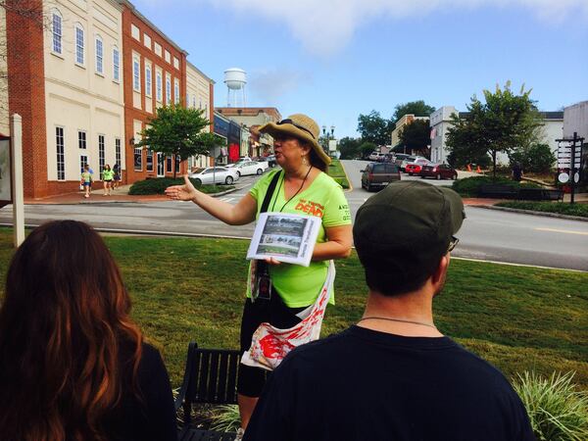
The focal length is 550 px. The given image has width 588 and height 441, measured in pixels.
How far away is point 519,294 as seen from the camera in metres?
7.64

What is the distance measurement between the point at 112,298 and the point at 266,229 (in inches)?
56.0

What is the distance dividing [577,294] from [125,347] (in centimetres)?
757

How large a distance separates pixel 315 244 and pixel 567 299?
5.82 metres

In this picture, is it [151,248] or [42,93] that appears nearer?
[151,248]

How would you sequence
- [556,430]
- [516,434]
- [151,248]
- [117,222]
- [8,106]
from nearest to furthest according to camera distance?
[516,434] < [556,430] < [151,248] < [117,222] < [8,106]

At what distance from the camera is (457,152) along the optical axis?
35031mm

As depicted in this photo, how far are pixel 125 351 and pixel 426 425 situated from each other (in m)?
0.98

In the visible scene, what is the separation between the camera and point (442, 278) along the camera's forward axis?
1454 millimetres

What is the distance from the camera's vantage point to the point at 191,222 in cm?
1614

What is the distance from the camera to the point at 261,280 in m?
3.06

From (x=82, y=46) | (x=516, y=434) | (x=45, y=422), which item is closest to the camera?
(x=516, y=434)

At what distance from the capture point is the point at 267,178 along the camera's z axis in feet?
11.2

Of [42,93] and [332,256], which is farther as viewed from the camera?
[42,93]

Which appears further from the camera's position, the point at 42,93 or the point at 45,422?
the point at 42,93

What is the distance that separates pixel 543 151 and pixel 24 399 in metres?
50.0

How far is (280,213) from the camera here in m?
3.05

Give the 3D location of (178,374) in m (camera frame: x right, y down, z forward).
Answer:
(-0.99, 1.32, 4.70)

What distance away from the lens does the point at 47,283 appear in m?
1.61

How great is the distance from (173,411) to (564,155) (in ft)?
87.4

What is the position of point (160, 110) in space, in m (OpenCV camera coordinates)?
(-7.93, -6.54, 32.53)

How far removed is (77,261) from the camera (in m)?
1.64

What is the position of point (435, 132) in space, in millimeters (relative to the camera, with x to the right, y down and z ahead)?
(20461, -12673, 79250)
